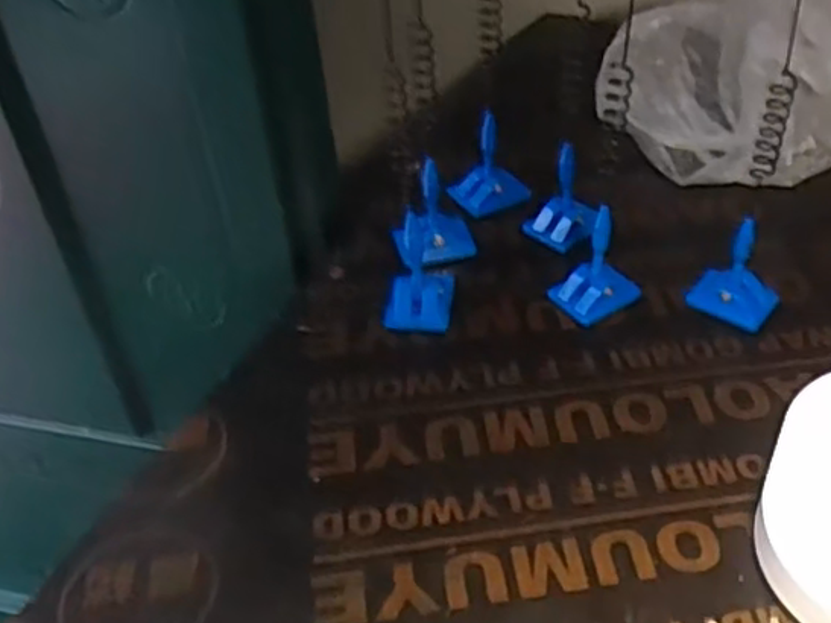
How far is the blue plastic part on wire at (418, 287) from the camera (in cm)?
50.9
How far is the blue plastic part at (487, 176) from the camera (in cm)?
58.6
